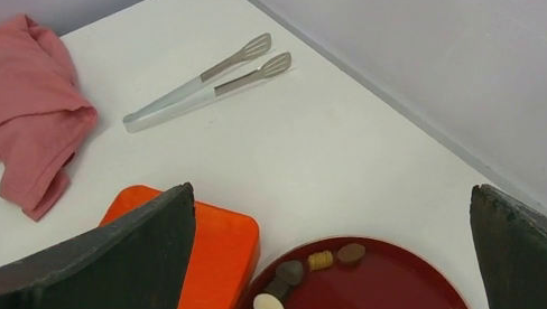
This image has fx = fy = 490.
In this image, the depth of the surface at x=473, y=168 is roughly 0.723 m.
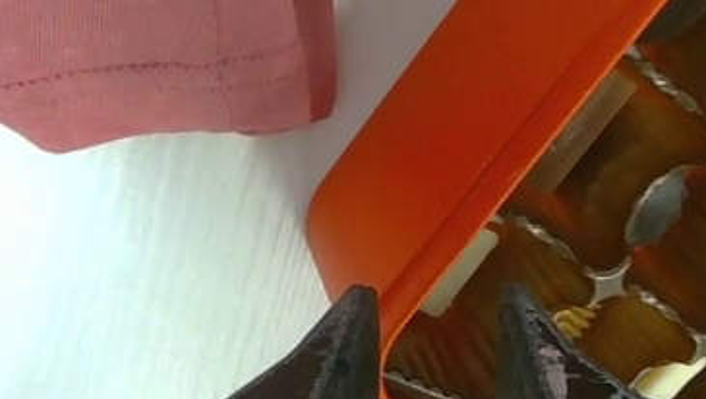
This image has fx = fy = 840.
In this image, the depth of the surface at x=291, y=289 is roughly 0.227 m.
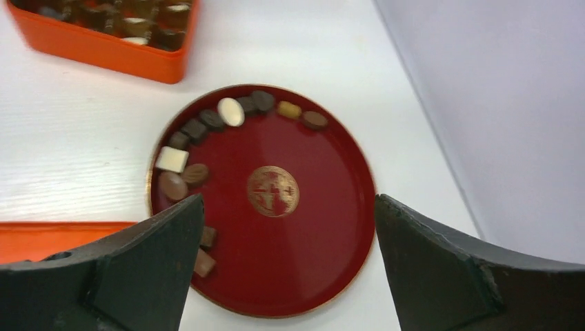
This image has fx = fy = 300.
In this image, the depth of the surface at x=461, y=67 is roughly 0.533 m.
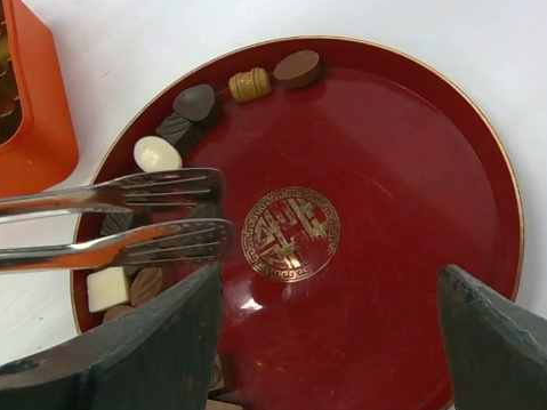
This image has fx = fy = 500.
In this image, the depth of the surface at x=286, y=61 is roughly 0.385 m.
